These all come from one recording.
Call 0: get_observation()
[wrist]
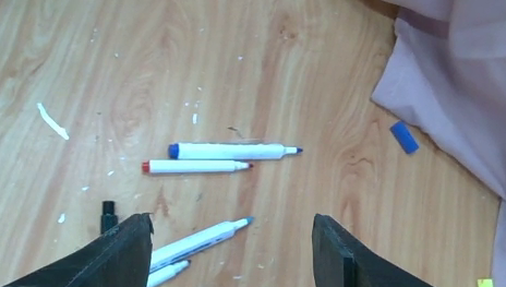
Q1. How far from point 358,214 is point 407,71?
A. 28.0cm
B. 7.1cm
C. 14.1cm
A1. C

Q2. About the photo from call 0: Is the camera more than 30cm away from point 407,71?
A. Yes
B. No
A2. A

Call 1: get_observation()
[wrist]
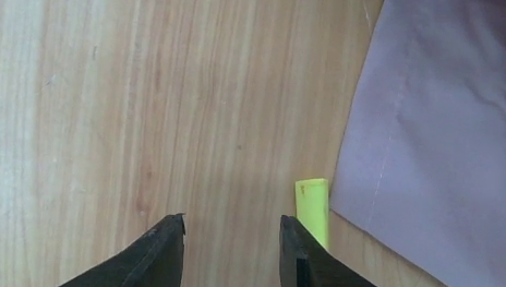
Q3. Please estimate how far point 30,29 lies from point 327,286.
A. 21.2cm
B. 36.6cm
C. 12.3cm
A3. C

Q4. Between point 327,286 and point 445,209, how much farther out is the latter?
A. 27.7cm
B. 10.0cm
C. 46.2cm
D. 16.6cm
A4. B

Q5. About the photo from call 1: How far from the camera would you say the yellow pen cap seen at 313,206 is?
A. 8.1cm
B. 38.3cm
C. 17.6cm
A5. C

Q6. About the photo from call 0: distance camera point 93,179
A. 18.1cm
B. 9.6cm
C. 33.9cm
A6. C

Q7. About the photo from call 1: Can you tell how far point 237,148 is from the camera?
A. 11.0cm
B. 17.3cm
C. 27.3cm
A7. B

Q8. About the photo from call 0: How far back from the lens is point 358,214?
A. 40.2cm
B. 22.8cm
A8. A

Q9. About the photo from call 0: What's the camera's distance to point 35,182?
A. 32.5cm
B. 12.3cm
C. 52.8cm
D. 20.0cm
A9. A

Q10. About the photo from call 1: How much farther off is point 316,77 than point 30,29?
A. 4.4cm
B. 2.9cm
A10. B

